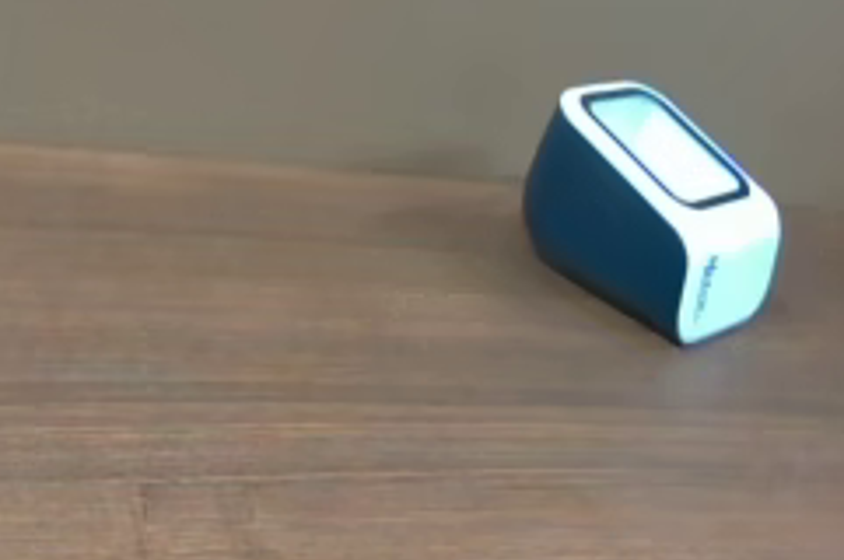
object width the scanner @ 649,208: 0.133 meters
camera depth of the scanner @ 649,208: 0.533 meters
